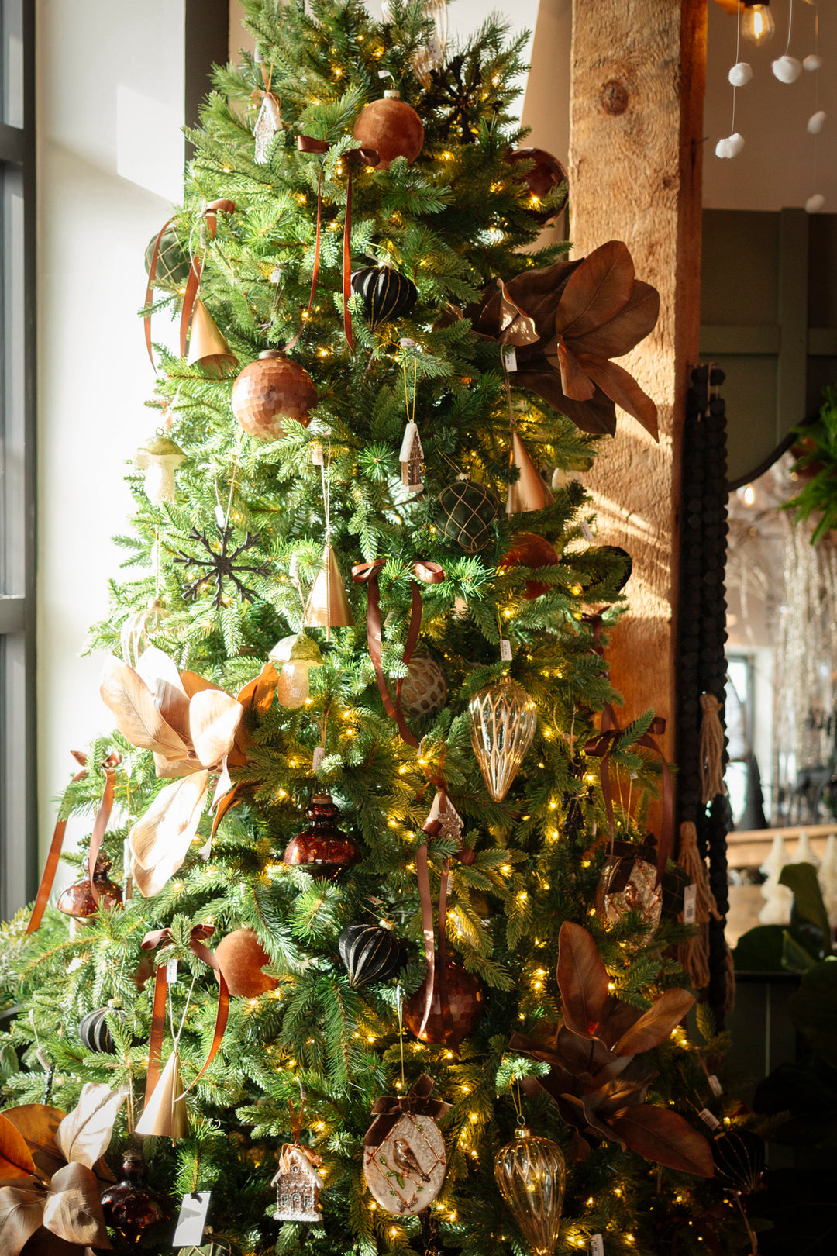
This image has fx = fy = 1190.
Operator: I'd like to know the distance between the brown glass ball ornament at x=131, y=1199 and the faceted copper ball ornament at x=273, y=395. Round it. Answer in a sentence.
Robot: A string stretched from the brown glass ball ornament at x=131, y=1199 to the faceted copper ball ornament at x=273, y=395 would measure 0.9 metres.
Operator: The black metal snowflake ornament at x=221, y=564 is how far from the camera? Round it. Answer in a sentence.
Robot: From the look of it, the black metal snowflake ornament at x=221, y=564 is 1.4 metres from the camera.
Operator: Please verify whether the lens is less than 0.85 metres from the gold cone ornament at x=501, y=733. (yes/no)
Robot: no
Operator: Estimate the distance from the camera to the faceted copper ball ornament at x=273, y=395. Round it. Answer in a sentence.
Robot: The faceted copper ball ornament at x=273, y=395 is at a depth of 1.3 metres.
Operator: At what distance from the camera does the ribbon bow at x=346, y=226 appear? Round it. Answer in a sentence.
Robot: Measured from the camera, the ribbon bow at x=346, y=226 is 1.3 metres away.
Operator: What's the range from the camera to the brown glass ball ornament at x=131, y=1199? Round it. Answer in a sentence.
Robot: The image puts the brown glass ball ornament at x=131, y=1199 at a depth of 1.3 metres.
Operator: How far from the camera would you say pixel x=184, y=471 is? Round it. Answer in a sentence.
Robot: Seen from the camera, pixel x=184, y=471 lies at a depth of 1.5 metres.
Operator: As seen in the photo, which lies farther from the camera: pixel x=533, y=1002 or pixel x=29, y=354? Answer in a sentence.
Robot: Of pixel x=533, y=1002 and pixel x=29, y=354, the more distant from the viewpoint is pixel x=29, y=354.
